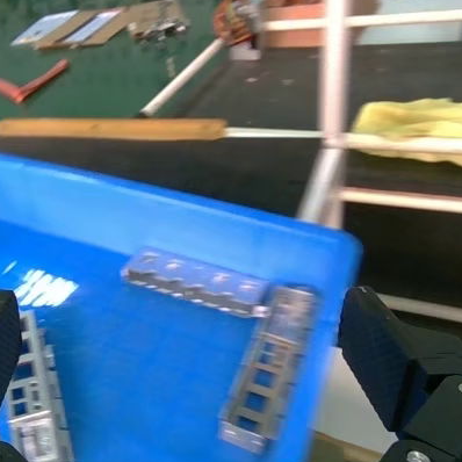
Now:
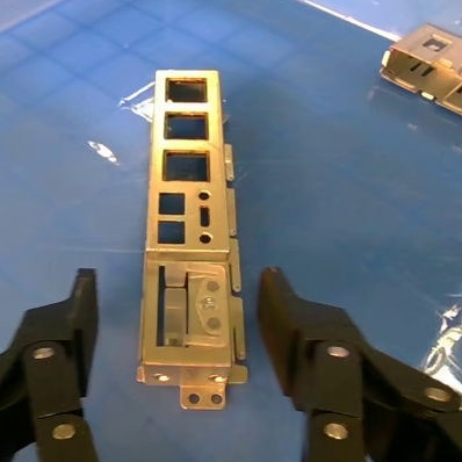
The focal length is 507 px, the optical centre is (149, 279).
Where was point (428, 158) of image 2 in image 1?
[157, 322]
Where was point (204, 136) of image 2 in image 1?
[29, 350]
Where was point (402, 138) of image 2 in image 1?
[142, 315]
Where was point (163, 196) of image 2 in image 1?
[13, 391]
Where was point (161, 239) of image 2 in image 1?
[16, 413]
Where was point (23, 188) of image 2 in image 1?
out of view
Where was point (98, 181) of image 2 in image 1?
out of view
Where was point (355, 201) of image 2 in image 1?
[121, 358]
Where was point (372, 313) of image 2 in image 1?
[136, 418]
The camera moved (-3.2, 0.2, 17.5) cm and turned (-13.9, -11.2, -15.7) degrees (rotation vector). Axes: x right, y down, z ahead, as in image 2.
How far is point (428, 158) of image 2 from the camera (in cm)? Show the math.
In image 1: (157, 322)
Lens distortion: small
Without the rotation = (157, 322) rotated by (13.9, 11.2, 15.7) degrees = (262, 214)
Disparity in x = 262 - 428 = -166 px
Pixels from centre = 262 - 149 = 113 px
Depth = (focal length * move right - pixels from centre * move ahead) / disparity = (507 * (-3.2) - 113 * 17.5) / (-166) = (-1622.4 - 1977.5) / (-166) = -3599.9 / (-166) = 21.7 cm
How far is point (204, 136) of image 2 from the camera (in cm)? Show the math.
In image 1: (29, 350)
Lens distortion: small
Without the rotation = (29, 350) rotated by (13.9, 11.2, 15.7) degrees = (132, 206)
Disparity in x = 132 - 204 = -72 px
Pixels from centre = 132 - 149 = -17 px
Depth = (focal length * move right - pixels from centre * move ahead) / disparity = (507 * (-3.2) - (-17) * 17.5) / (-72) = (-1622.4 - (-297.5)) / (-72) = -1324.9 / (-72) = 18.4 cm
